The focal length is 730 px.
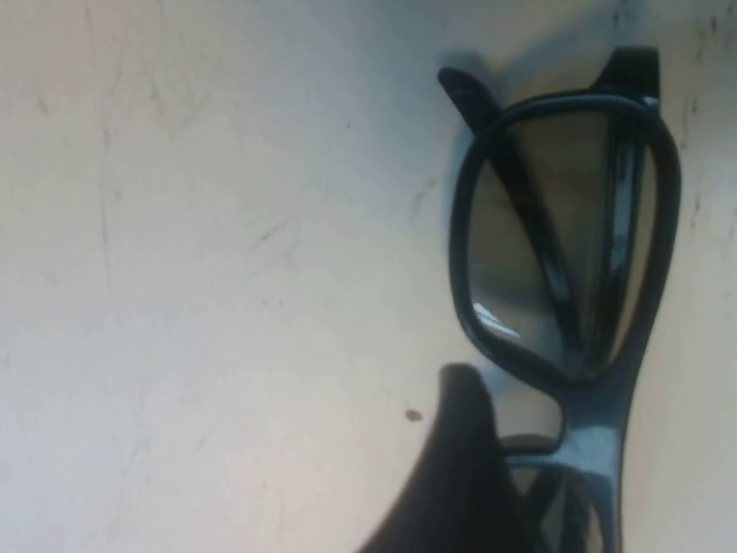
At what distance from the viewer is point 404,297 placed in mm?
180

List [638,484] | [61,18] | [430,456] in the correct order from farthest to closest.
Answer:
[638,484] → [61,18] → [430,456]

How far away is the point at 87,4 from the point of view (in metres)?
0.158

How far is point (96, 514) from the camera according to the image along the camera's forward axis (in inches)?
7.42

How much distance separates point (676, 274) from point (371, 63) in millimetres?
91

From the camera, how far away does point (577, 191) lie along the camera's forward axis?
176mm

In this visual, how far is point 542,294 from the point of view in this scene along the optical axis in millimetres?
181

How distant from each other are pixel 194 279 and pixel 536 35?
0.096 m

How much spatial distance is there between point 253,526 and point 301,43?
12.1 centimetres

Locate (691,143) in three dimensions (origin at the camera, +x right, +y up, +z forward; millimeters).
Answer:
(76, 31, 176)

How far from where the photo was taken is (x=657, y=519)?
201 millimetres

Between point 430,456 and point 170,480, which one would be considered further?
point 170,480

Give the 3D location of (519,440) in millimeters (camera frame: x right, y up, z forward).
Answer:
(38, -42, 186)

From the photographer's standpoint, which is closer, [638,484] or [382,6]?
[382,6]

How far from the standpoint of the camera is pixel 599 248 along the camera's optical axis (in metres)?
0.179

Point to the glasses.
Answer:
(569, 249)

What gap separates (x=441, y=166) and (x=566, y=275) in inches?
1.61

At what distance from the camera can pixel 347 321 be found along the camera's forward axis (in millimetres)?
180
